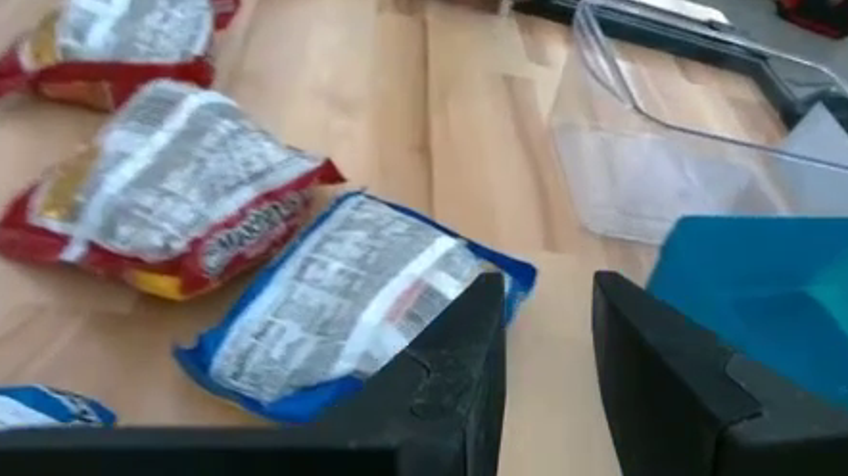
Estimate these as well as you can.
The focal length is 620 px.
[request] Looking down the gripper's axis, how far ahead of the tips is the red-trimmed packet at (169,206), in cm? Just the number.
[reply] 14.2
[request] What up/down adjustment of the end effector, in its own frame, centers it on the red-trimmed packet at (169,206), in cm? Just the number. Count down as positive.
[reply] 4.2
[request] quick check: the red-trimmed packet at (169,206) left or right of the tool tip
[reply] left
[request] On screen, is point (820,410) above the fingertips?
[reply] no
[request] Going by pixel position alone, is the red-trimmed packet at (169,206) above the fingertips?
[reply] yes
